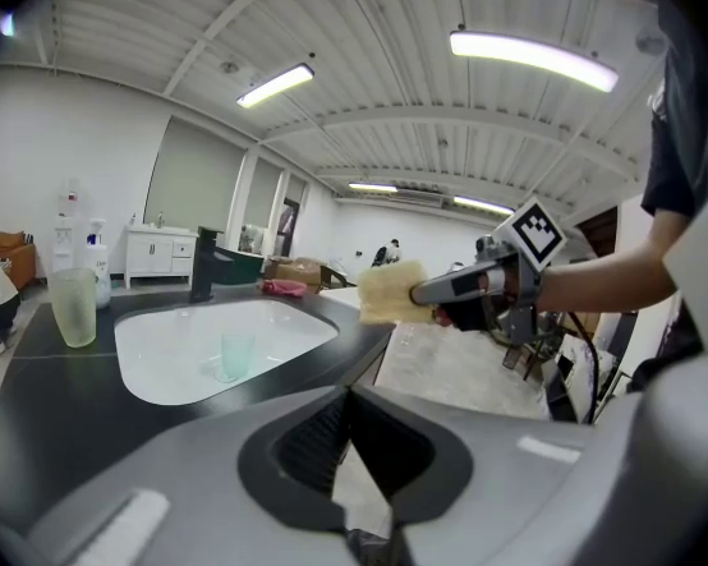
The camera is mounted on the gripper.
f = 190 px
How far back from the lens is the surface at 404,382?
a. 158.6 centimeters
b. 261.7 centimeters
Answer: a
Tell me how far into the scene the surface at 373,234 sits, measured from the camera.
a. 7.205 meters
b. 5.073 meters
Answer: b
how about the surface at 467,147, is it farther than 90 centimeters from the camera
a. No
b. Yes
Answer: b
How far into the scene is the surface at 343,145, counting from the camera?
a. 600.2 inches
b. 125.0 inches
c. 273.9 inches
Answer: b
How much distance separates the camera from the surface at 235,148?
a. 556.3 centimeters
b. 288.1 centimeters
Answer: b
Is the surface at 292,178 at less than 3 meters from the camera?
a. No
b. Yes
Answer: a
